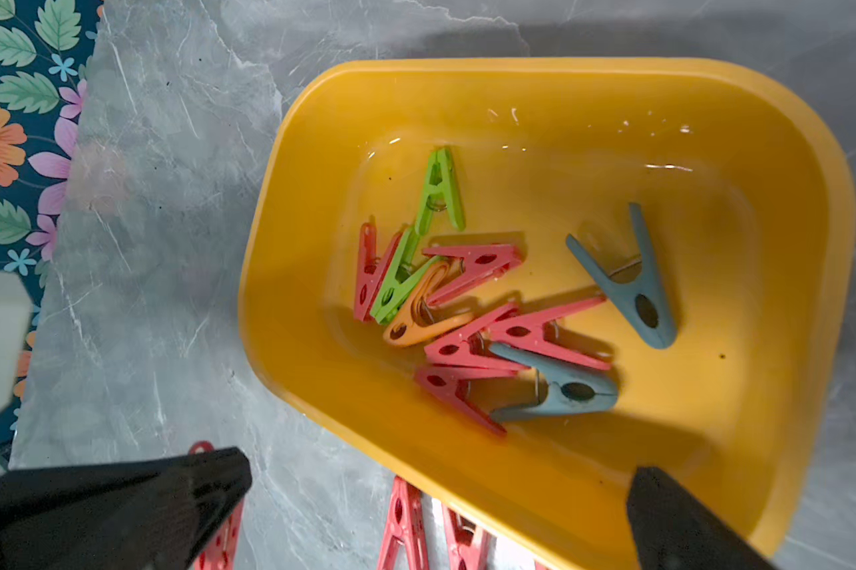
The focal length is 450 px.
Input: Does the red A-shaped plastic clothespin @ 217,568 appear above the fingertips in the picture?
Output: no
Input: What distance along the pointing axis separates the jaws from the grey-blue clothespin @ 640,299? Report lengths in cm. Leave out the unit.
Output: 10.0
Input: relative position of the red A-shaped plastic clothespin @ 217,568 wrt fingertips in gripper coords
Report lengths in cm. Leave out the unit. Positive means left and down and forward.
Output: [6.7, 9.0, 3.5]
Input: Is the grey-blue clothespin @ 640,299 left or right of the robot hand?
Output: right
